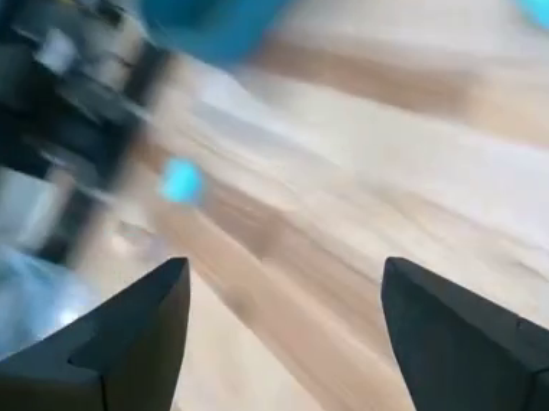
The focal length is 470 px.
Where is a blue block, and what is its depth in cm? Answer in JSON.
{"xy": [183, 180], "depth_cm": 41.4}
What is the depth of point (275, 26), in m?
0.412
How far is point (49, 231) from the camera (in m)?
0.589
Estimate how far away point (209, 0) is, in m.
0.493
